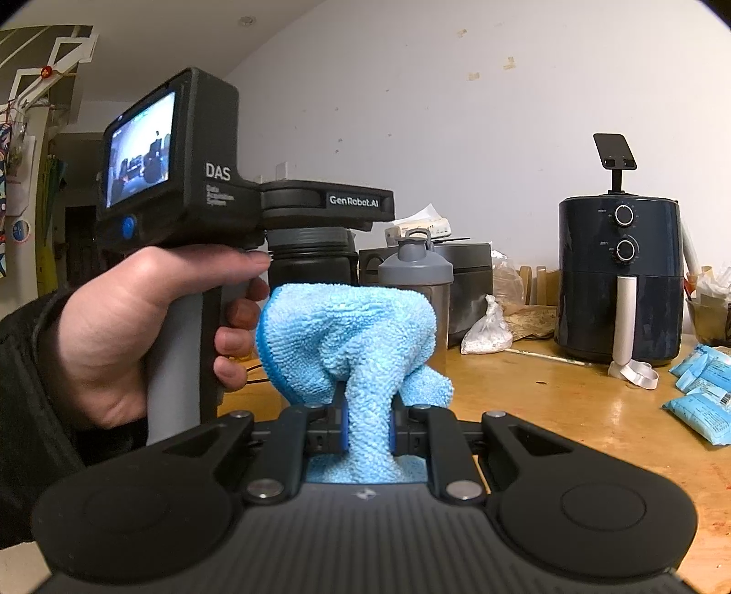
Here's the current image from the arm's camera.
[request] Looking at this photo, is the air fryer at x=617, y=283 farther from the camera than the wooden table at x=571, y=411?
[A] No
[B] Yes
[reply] [B]
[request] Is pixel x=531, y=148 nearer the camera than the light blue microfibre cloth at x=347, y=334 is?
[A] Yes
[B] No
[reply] [B]
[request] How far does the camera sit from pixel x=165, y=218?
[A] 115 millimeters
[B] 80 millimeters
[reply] [A]
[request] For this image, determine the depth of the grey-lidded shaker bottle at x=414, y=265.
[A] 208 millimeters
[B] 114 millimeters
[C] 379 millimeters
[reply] [C]
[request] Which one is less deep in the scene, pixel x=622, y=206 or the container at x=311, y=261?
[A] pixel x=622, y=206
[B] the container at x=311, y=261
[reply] [B]
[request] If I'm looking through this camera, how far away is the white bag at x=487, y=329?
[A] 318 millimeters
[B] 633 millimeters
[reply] [B]
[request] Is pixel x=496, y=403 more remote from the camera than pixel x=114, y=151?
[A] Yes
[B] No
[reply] [A]
